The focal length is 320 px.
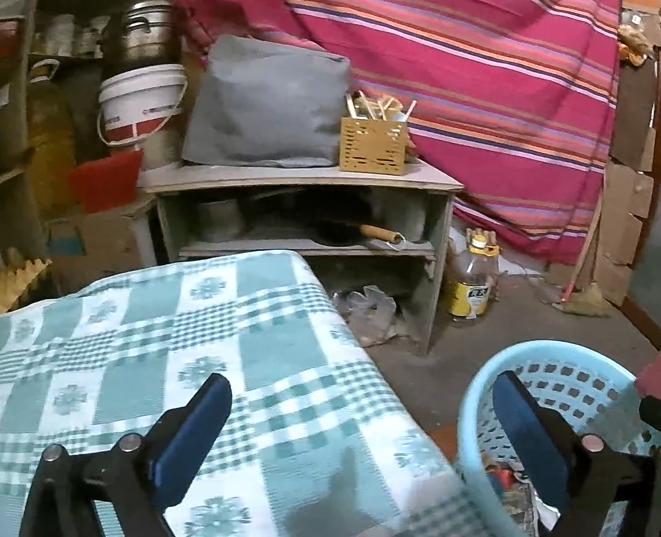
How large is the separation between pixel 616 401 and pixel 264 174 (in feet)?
2.532

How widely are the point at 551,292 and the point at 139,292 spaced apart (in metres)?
1.585

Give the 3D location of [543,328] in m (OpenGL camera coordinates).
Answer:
(0.850, -0.233, -1.067)

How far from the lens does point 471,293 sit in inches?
40.23

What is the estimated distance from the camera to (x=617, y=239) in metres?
1.101

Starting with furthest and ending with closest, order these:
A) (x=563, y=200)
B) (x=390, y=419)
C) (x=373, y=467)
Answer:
(x=563, y=200)
(x=390, y=419)
(x=373, y=467)

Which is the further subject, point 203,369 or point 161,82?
point 161,82

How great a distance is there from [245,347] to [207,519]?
0.178 meters

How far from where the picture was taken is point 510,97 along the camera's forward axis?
90.4 centimetres

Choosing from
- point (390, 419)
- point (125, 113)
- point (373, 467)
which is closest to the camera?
point (373, 467)

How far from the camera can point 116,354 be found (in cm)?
29.0

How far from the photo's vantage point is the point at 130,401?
23.8 cm

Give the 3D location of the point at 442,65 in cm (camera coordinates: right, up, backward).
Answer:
(35.0, 68.2, -86.4)

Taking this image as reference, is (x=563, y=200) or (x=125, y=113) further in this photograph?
(x=563, y=200)

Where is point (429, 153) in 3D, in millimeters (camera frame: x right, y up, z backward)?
(328, 392, -1002)

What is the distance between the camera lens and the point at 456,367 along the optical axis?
92.0cm

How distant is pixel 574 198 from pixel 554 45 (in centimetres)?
68.9

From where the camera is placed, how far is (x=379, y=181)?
696 mm

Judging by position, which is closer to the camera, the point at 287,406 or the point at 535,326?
the point at 287,406

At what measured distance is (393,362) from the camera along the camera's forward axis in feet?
3.121

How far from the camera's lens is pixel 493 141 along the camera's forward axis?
3.214ft

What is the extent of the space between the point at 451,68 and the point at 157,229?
3.345 feet

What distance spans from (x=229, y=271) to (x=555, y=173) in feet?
4.199
